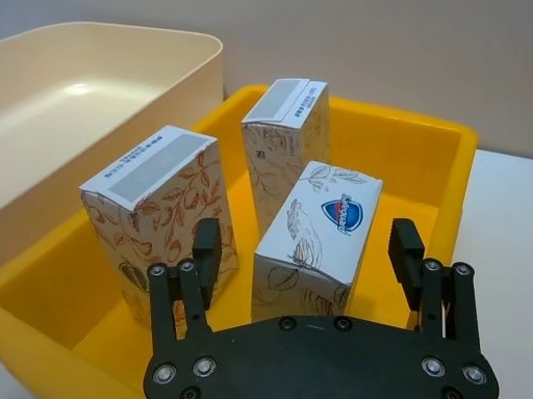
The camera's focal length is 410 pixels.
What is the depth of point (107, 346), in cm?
22.3
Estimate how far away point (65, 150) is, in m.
0.397
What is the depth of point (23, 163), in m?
0.381
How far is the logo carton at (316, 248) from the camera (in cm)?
14.3
